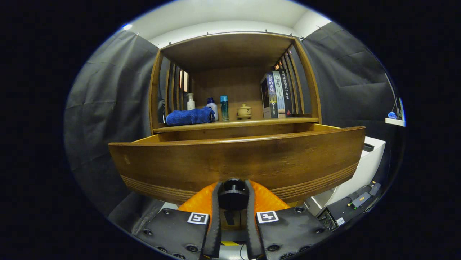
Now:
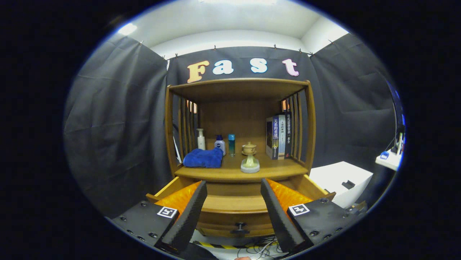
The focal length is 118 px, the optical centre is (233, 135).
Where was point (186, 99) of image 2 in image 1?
[176, 64]
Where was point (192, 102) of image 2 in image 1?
[183, 70]
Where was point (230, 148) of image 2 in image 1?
[223, 111]
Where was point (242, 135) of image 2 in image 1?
[237, 101]
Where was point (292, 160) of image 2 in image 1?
[295, 117]
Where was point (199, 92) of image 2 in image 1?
[189, 52]
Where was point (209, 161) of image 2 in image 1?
[196, 114]
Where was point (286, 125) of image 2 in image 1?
[281, 80]
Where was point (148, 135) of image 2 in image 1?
[139, 116]
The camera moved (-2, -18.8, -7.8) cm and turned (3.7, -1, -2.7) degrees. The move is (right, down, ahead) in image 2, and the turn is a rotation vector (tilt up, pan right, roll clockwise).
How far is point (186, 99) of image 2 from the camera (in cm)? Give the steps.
Match in image 1: (176, 64)
Lens distortion: too large to triangulate
Depth by eye: about 54.7 cm
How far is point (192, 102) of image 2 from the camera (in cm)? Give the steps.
Match in image 1: (183, 70)
Lens distortion: too large to triangulate
Depth by eye: about 65.3 cm
